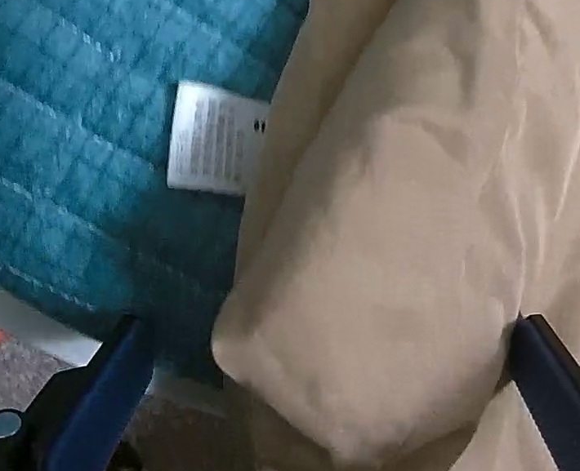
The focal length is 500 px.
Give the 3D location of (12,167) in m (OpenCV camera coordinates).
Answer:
(-0.059, -0.013, 0.093)

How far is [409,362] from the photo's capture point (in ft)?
0.314

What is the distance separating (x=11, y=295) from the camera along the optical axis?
0.099 metres

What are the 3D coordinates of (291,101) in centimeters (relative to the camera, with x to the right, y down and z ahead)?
(0.0, -3.2, 11.5)

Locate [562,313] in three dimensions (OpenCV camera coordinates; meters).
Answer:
(0.077, 0.024, 0.126)

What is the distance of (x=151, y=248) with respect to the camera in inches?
4.28

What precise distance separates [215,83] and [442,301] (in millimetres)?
69

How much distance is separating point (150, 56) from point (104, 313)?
0.190 ft

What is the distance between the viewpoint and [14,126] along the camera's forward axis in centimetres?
9.2

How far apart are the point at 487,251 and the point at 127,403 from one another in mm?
81

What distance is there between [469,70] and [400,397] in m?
0.068

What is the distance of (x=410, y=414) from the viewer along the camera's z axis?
98 millimetres

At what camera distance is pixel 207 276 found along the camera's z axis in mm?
115

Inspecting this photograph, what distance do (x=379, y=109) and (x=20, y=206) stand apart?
3.03 inches

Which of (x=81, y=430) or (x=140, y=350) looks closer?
(x=81, y=430)

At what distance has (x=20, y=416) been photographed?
0.244ft

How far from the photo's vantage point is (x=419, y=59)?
9.4 cm

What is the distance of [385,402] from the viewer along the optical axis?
0.096 m

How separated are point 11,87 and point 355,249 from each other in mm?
78

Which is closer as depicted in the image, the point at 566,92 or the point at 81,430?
the point at 81,430
